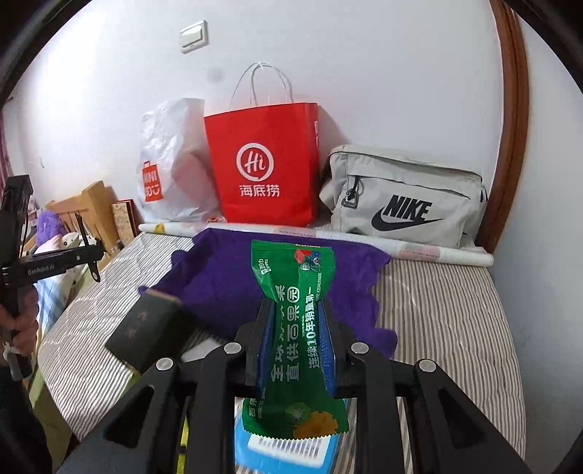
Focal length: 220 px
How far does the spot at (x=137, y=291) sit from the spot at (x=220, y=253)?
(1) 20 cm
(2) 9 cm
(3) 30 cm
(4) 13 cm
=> 1
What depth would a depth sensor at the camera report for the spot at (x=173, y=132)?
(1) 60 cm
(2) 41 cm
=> 2
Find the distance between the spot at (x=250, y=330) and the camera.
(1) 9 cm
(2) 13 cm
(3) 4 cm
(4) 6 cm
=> 1
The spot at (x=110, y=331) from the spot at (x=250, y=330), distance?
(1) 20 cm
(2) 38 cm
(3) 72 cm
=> 2
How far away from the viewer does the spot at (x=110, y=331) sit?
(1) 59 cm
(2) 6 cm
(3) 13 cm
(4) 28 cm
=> 4
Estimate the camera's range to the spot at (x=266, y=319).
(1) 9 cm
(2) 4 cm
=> 1
